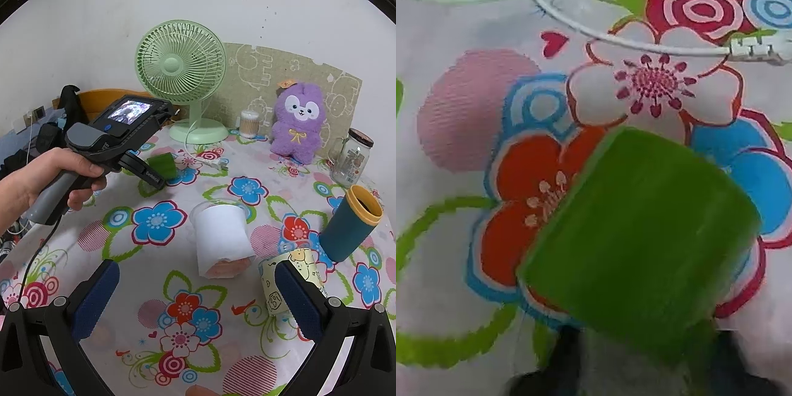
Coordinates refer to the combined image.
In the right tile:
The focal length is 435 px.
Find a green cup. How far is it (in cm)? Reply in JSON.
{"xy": [642, 239], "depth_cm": 10.0}
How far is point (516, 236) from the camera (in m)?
0.148
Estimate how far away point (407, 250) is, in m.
0.149
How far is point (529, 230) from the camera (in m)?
0.149
